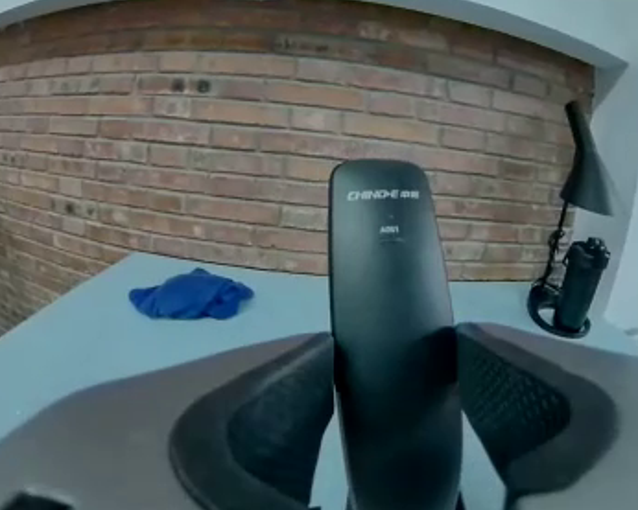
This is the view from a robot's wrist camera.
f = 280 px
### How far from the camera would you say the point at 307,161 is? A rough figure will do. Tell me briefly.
The depth of the point at 307,161 is 63 cm.

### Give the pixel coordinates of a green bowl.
I can't find the green bowl in this picture.

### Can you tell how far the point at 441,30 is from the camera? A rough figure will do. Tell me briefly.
The point at 441,30 sits 48 cm from the camera.

